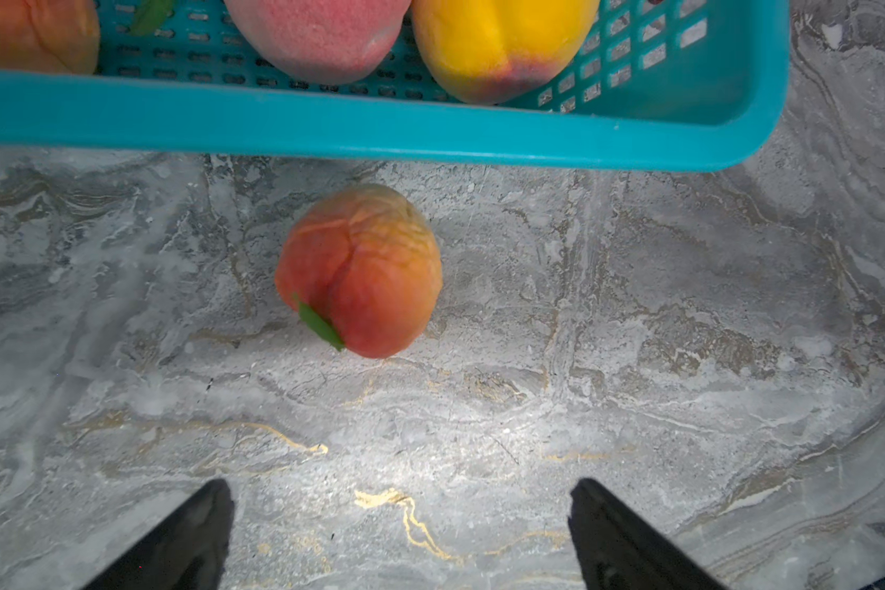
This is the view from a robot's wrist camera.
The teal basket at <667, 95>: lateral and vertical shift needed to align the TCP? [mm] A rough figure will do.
About 101mm right and 92mm up.

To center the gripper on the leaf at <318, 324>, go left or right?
That's left.

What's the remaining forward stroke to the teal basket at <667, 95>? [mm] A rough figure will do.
The teal basket at <667, 95>: 91mm.

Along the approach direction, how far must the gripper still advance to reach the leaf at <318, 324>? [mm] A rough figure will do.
It's 48mm.

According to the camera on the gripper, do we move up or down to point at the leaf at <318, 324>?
I'd say up.

